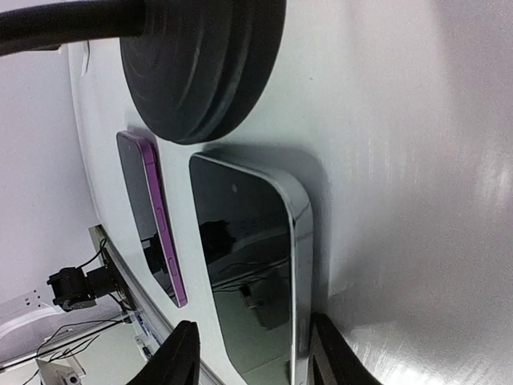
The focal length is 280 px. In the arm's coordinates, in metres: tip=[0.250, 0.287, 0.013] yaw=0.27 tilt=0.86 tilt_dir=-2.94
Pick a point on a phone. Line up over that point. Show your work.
Phone: at (138, 154)
Where the gripper would land: (270, 318)
Gap right in the picture ≈ -0.123 m
Gap up in the picture ≈ 0.042 m
Picture right, in the arm's axes = (cos(yaw), sin(yaw)) = (cos(0.27), sin(0.27)) = (0.964, 0.267)
Picture up, in the arm's axes = (-sin(yaw), cos(yaw)) = (-0.267, 0.964)
Move = gap right × picture right + gap up × picture up = -0.123 × (0.964, 0.267) + 0.042 × (-0.267, 0.964) = (-0.130, 0.008) m
Target = tip + move = (0.250, 0.287) + (-0.130, 0.008) = (0.120, 0.295) m
Length of the move = √((-0.130)² + 0.008²) = 0.130 m
Already lined up (within 0.02 m)? 0.130 ≥ 0.02, so no
